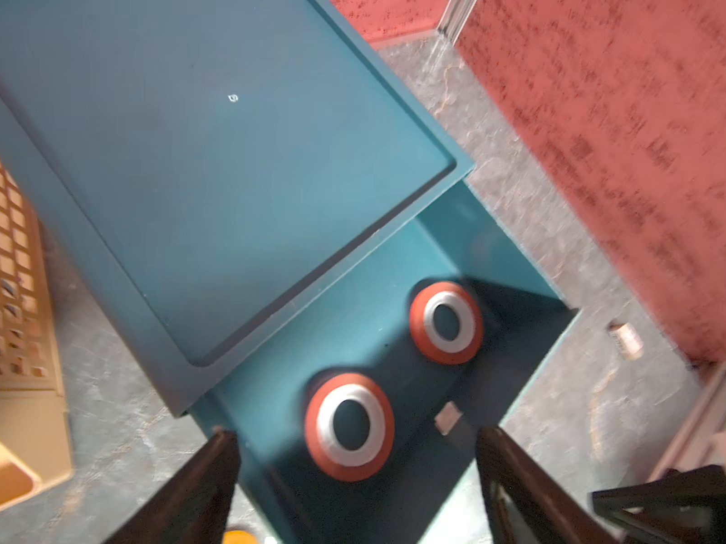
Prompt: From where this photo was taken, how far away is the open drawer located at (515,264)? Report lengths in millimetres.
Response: 194 mm

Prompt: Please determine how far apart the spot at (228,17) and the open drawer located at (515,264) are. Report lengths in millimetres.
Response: 216 mm

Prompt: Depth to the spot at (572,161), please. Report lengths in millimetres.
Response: 558 mm

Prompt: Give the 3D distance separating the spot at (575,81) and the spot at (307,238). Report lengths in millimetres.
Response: 591 mm

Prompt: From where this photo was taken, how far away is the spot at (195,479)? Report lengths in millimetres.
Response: 72 mm

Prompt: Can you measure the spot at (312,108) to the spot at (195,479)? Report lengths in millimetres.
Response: 160 mm

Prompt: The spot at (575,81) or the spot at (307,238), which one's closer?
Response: the spot at (307,238)

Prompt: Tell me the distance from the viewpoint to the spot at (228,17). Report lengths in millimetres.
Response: 169 mm

